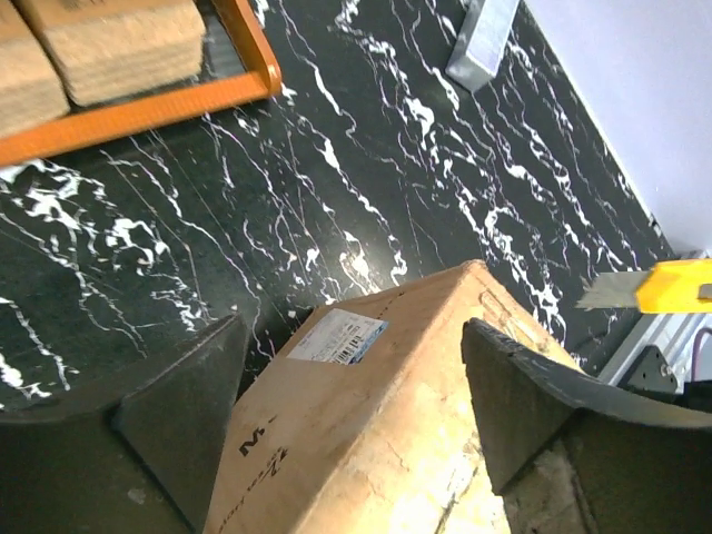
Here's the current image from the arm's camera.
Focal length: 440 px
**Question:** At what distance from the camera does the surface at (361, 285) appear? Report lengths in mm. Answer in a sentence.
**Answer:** The distance from the camera to the surface at (361, 285) is 405 millimeters.

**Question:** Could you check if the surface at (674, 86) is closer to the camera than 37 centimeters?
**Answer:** nope

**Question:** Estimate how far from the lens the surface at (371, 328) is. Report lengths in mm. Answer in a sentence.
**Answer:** The estimated depth of the surface at (371, 328) from the camera is 229 millimeters.

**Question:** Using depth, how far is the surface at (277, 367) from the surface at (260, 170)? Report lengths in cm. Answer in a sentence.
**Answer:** As the crow flies, the surface at (277, 367) to the surface at (260, 170) is 17.3 centimeters.

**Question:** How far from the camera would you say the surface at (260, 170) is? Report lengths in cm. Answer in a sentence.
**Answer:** The camera sees the surface at (260, 170) at a depth of 38.3 centimeters.

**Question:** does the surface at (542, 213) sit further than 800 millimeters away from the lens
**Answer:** nope

